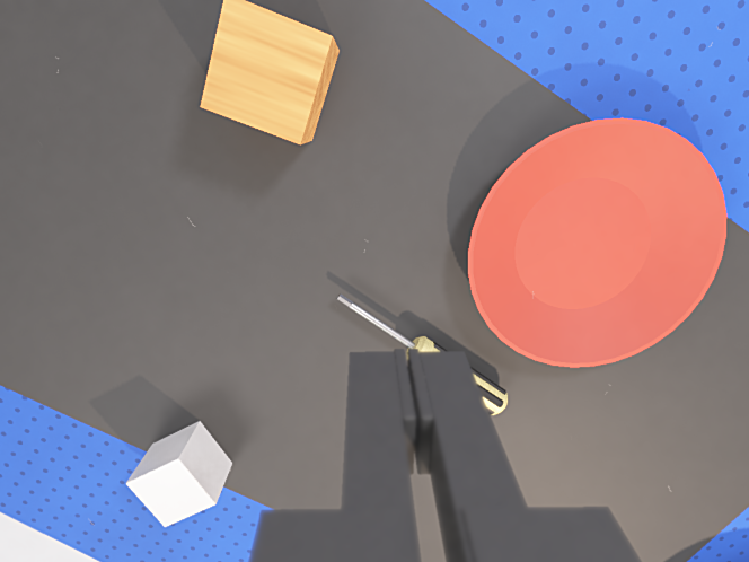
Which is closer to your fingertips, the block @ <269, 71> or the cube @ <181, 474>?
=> block
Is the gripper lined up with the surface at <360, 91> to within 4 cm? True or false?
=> False.
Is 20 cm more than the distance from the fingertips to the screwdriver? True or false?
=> False.
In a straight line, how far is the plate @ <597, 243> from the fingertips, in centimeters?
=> 24.8
